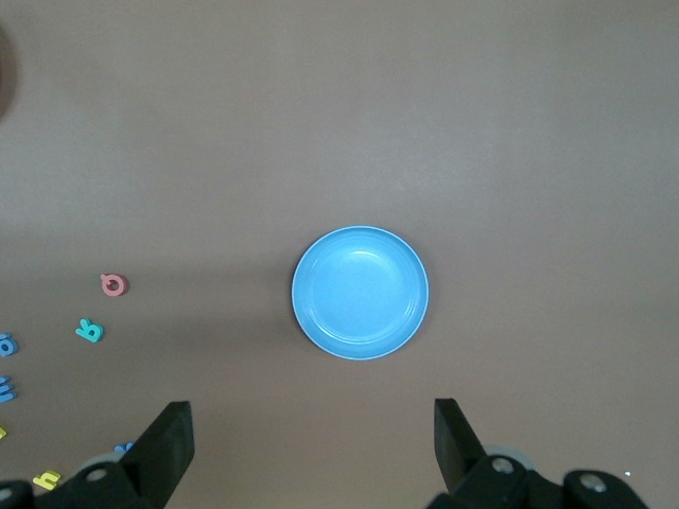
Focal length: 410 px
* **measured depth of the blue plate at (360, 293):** 61 cm.
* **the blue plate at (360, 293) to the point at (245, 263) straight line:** 18 cm.
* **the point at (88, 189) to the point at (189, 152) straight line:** 16 cm.
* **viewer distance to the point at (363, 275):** 61 cm.
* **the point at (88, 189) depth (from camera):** 60 cm.
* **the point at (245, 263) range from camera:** 61 cm.
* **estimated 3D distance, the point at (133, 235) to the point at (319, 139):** 31 cm.
